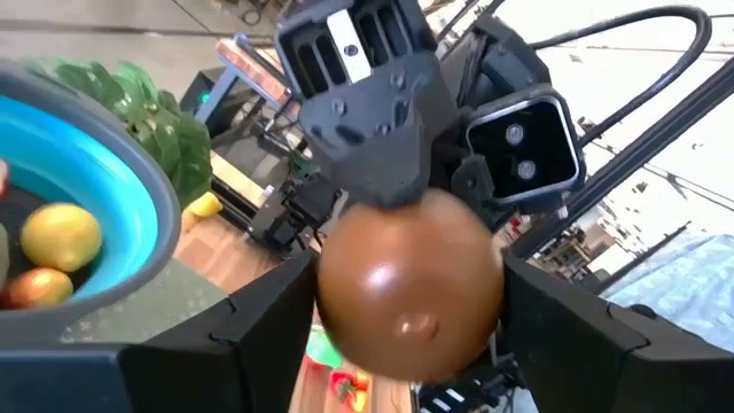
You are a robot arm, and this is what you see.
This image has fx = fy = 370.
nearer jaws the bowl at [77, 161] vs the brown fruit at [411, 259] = The brown fruit
